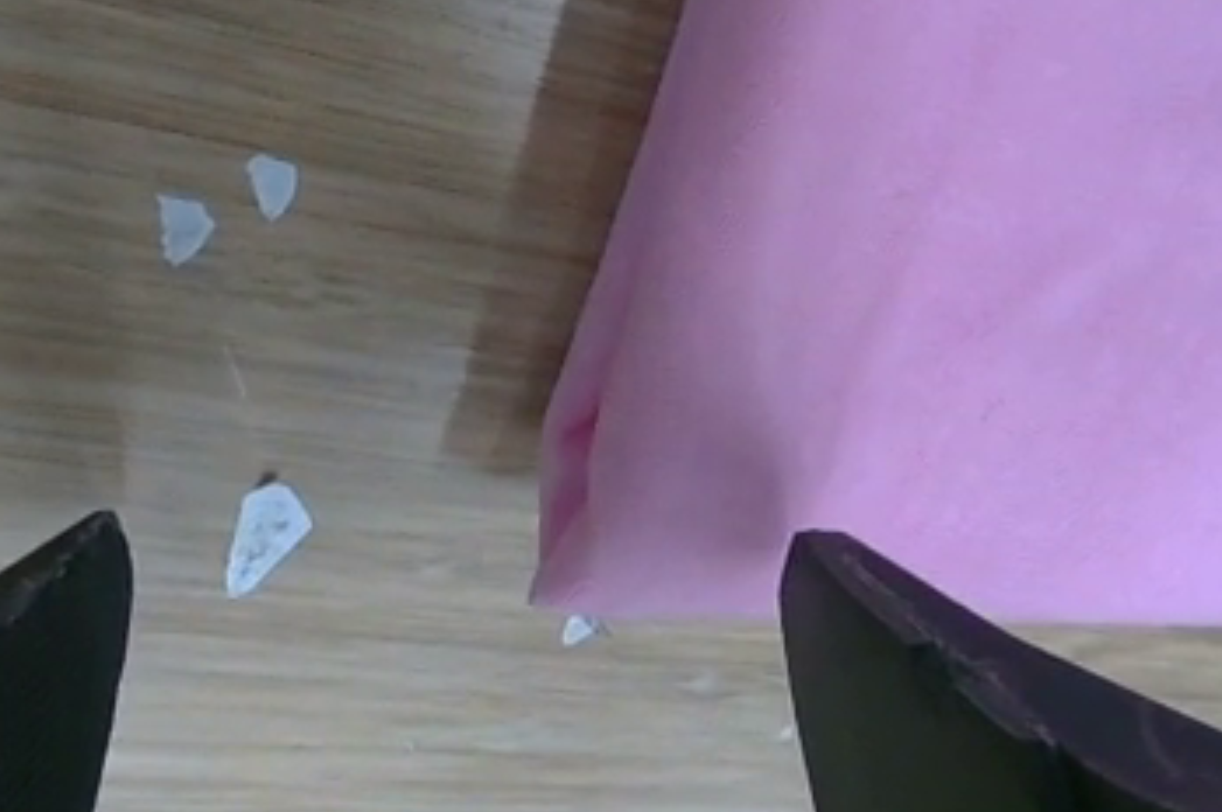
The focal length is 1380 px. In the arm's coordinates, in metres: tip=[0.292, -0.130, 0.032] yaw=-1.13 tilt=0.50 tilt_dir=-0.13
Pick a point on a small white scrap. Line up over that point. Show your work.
Small white scrap: pixel (271, 519)
Where the gripper would land: (419, 465)
Error right in the image ≈ -0.018 m
Error up in the image ≈ -0.005 m
Image right, in the arm's axes = (cos(yaw), sin(yaw)) = (cos(-1.13), sin(-1.13)) = (0.427, -0.904)
Image up, in the arm's axes = (-sin(yaw), cos(yaw)) = (0.904, 0.427)
Move = error right · image right + error up · image up = -0.018 · (0.427, -0.904) + (-0.005) · (0.904, 0.427) = (-0.012, 0.014) m
Target = tip + move = (0.292, -0.130) + (-0.012, 0.014) = (0.280, -0.116) m
Distance to move = √((-0.012)² + 0.014²) = 0.018 m
Lined up before moving (within 0.02 m)? 0.018 < 0.02, so yes
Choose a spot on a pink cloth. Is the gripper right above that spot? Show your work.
Pink cloth: pixel (1111, 239)
Where the gripper would land: (419, 465)
Error right in the image ≈ 0.075 m
Error up in the image ≈ 0.030 m
Image right, in the arm's axes = (cos(yaw), sin(yaw)) = (cos(-1.13), sin(-1.13)) = (0.427, -0.904)
Image up, in the arm's axes = (-sin(yaw), cos(yaw)) = (0.904, 0.427)
Move = error right · image right + error up · image up = 0.075 · (0.427, -0.904) + 0.030 · (0.904, 0.427) = (0.059, -0.055) m
Target = tip + move = (0.292, -0.130) + (0.059, -0.055) = (0.351, -0.185) m
Distance to move = √(0.059² + (-0.055)²) = 0.081 m
Lined up (within 0.02 m)? 0.081 ≥ 0.02, so no
